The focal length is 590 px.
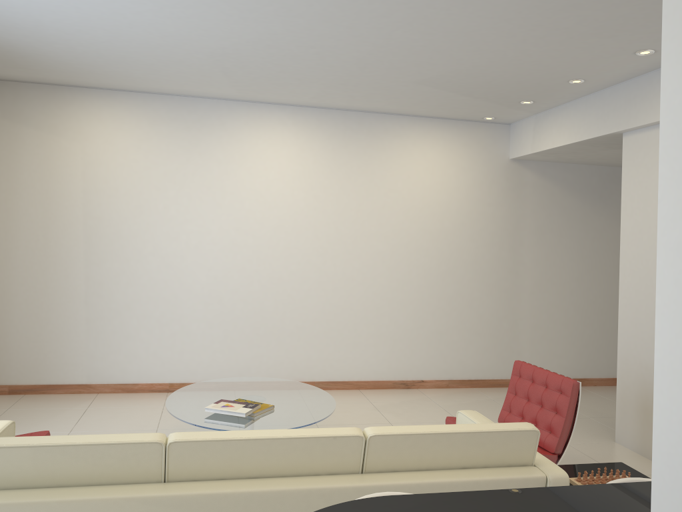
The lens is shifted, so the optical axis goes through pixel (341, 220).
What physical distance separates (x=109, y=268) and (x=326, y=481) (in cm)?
456

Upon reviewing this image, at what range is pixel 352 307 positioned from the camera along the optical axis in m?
6.74

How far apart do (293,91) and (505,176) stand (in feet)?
9.38

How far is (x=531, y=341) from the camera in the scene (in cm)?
720

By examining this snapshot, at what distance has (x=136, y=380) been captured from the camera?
6229 mm

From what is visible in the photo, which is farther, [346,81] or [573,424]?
[346,81]

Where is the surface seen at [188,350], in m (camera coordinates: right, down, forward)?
(-1.64, 1.39, 6.35)

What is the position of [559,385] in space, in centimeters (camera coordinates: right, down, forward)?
(151, 113, 407)

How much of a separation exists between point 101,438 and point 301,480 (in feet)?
2.56

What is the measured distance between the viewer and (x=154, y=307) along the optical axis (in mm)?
6286

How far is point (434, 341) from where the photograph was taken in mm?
6941

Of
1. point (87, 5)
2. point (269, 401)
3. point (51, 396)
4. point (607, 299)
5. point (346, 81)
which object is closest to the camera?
point (87, 5)

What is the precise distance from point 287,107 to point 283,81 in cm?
97

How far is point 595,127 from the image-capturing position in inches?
220

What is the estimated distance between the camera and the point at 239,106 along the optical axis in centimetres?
652

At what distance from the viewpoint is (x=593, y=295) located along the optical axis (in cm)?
740

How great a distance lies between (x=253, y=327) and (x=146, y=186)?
1.91 m

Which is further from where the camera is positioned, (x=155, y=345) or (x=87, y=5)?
(x=155, y=345)

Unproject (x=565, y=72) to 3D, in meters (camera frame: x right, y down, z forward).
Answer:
(1.90, -1.26, 5.01)

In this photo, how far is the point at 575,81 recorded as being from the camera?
523cm

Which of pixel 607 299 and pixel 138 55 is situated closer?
pixel 138 55

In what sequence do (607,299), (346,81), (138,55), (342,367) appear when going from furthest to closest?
(607,299)
(342,367)
(346,81)
(138,55)

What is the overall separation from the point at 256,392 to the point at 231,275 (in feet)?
6.01
